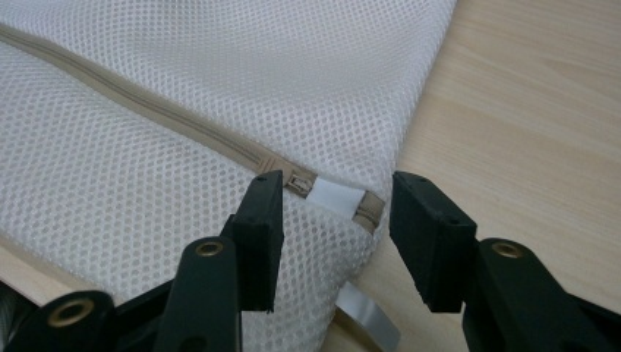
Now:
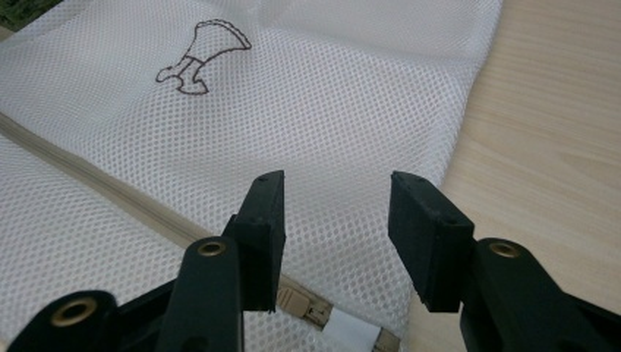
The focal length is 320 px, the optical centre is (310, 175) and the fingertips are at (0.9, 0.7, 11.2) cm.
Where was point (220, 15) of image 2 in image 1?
out of view
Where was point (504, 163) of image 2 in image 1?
[488, 65]
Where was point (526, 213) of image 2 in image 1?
[509, 108]
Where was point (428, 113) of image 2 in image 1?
[417, 8]
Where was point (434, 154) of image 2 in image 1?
[421, 48]
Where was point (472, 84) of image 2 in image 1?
out of view
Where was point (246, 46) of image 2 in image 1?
out of view
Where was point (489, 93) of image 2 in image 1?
[477, 5]
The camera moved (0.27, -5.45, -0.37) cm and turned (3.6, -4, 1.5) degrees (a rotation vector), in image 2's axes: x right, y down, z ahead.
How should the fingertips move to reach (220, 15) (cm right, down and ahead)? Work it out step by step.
Same point in image 1: out of view, so can't triangulate
Estimated depth ≈ 28.2 cm
Right of the camera = (x - centre x) * depth / focal length = (220 - 310) * 28.2 / 320 = -7.9 cm
Down from the camera = (y - centre y) * depth / focal length = (15 - 175) * 28.2 / 320 = -14.1 cm
From the fingertips = (right, down, depth) - fingertips = (-7.9, -14.1, 28.2) - (0.9, 0.7, 11.2) = (-8.8, -14.8, 17.0) cm
Would closing now pinch that exact spot? no
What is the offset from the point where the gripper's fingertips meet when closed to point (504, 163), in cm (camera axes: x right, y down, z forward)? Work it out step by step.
Same point in image 1: (488, 65)
Lens distortion: small
Without the rotation = (488, 65) rotated by (-3.6, 4, -1.5) degrees = (512, 78)
Disparity in y = 78 - 163 = -85 px
Pixels from centre = 78 - 175 = -97 px
Depth = (focal length * move down - pixels from centre * move ahead) / disparity = (320 * (-5.45) - (-97) * (-0.37)) / (-85) = (-1744 - 35.89) / (-85) = -1779.89 / (-85) = 20.9 cm
Right of the camera = (x - centre x) * depth / focal length = (504 - 310) * 20.9 / 320 = 12.7 cm
Down from the camera = (y - centre y) * depth / focal length = (163 - 175) * 20.9 / 320 = -0.8 cm
From the fingertips = (right, down, depth) - fingertips = (12.7, -0.8, 20.9) - (0.9, 0.7, 11.2) = (11.8, -1.5, 9.7) cm
Would closing now pinch that exact spot? no
